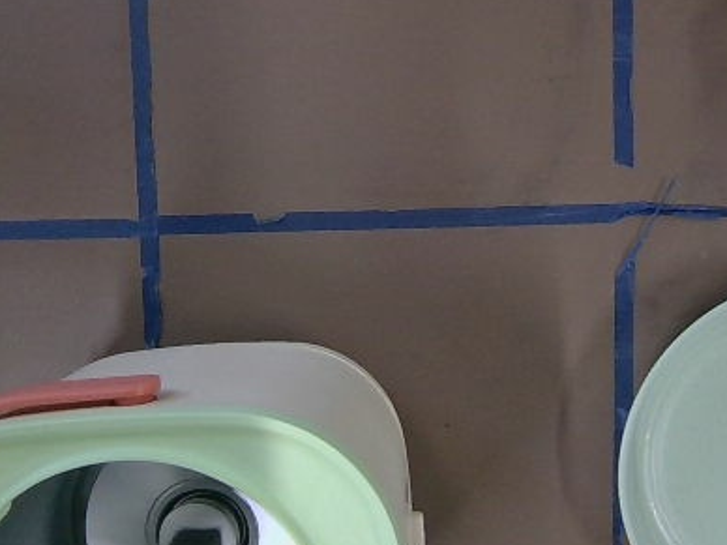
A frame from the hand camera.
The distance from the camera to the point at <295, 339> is 18 inches.
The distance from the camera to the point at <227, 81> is 17 inches.
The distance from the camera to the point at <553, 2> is 17 inches.
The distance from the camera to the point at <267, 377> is 14 inches.
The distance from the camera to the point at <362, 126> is 17 inches.
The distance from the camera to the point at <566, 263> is 17 inches.
